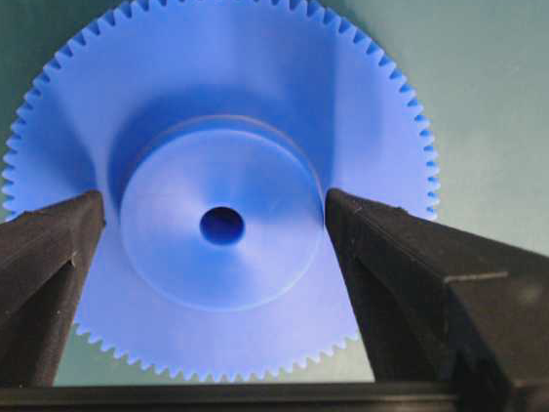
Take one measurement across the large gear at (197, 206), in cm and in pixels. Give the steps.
Real span ≈ 12.9 cm
Edge pixels: (107, 351), (323, 8)
Apparent span = √((323 - 107)² + (351 - 8)²) = 405 px
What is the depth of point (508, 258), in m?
0.10
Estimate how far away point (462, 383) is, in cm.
8.9
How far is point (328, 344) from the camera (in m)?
0.21
